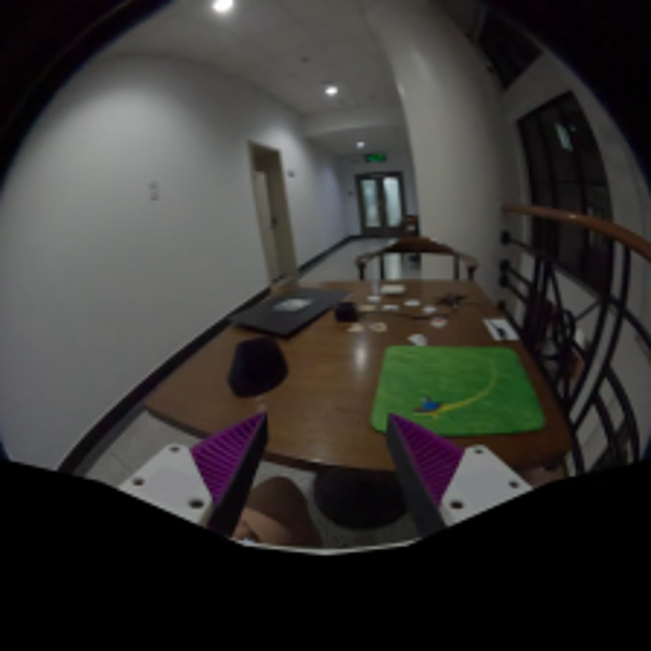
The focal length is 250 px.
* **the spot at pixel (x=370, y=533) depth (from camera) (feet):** 2.5
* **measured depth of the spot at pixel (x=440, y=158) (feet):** 5.0
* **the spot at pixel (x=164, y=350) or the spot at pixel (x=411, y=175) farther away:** spot at pixel (x=411, y=175)
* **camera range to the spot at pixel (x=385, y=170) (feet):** 20.3
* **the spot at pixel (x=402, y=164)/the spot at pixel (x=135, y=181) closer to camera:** spot at pixel (x=135, y=181)
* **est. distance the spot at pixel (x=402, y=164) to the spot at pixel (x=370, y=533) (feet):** 25.6
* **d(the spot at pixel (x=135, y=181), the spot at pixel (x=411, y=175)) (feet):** 22.9
